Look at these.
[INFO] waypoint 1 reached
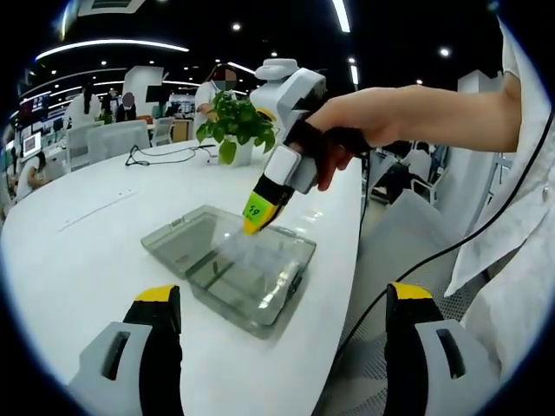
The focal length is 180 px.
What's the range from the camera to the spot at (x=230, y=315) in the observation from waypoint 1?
About 7.3 inches.
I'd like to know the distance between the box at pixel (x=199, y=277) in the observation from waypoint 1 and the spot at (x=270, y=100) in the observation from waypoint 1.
About 8.6 inches.
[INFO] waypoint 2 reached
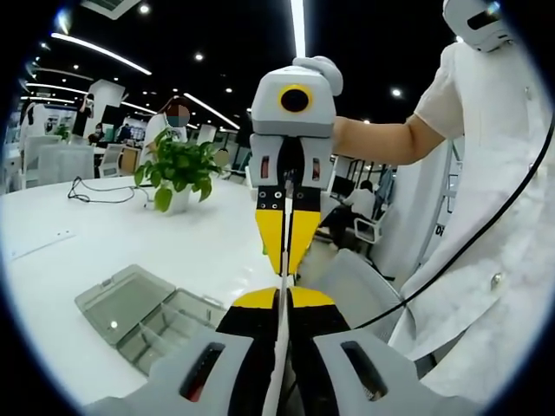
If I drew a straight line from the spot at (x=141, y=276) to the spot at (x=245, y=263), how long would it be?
About 10.7 inches.
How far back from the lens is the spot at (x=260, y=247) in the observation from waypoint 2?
About 22.7 inches.
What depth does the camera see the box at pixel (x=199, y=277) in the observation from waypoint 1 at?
About 8.0 inches.
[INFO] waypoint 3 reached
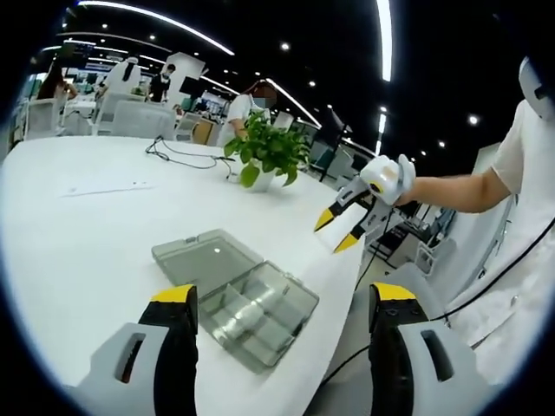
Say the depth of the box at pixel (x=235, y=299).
About 8.6 inches.
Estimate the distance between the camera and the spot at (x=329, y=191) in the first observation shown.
About 24.4 inches.
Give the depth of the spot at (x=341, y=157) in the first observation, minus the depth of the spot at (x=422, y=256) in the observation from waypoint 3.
-64.6 inches.
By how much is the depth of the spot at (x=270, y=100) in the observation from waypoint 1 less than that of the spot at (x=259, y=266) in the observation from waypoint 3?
5.3 inches.
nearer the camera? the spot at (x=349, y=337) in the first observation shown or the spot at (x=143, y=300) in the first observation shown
The spot at (x=143, y=300) in the first observation shown.
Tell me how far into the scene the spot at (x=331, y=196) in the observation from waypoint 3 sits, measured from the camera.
About 56.3 inches.
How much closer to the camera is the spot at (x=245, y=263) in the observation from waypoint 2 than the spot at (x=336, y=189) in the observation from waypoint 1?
8.0 inches.
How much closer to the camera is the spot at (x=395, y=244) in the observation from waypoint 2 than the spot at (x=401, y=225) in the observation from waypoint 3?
14.3 inches.
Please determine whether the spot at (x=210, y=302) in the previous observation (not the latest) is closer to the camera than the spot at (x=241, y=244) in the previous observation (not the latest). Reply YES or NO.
YES.
